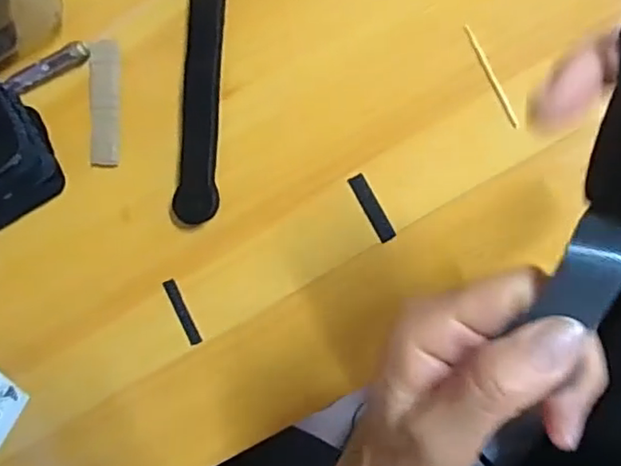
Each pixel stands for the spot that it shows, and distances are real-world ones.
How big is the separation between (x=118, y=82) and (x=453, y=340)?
1.083 ft

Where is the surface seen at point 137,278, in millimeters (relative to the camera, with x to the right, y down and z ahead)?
(-119, 32, 424)

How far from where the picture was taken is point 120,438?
417mm

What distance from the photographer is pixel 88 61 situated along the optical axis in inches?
17.49

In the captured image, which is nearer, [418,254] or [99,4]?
[418,254]

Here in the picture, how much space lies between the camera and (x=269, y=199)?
0.41 metres

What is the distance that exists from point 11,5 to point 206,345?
0.889 feet

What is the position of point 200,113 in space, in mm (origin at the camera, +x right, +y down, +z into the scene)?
(-73, -79, 412)

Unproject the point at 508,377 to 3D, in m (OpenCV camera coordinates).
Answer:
(0.060, 0.044, 0.177)

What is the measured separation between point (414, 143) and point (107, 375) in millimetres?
265

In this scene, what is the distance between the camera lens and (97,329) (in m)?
0.43

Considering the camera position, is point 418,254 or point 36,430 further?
point 36,430

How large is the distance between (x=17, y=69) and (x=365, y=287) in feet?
0.96

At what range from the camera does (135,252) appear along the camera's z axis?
0.42 m

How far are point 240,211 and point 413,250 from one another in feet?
0.39

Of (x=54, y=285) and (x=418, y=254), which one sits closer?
(x=418, y=254)

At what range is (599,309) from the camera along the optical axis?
0.18m

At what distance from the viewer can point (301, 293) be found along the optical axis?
393 mm

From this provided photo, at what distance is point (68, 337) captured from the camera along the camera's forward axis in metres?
0.44

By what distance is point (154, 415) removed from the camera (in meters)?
0.41

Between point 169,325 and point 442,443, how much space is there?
0.27 meters
